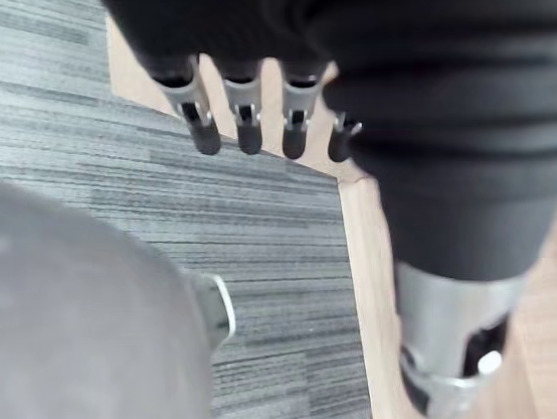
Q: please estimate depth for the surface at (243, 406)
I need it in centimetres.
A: Seen from the camera, the surface at (243, 406) lies at a depth of 42.9 centimetres.
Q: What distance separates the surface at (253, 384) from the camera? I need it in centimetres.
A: The estimated depth of the surface at (253, 384) from the camera is 44.3 centimetres.
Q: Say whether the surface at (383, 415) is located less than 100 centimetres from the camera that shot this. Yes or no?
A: yes
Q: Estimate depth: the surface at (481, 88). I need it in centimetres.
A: The estimated depth of the surface at (481, 88) from the camera is 3.6 centimetres.
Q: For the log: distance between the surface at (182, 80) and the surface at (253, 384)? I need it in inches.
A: The direct distance between the surface at (182, 80) and the surface at (253, 384) works out to 17.8 inches.
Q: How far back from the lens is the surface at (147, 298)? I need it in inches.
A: Seen from the camera, the surface at (147, 298) lies at a depth of 2.0 inches.
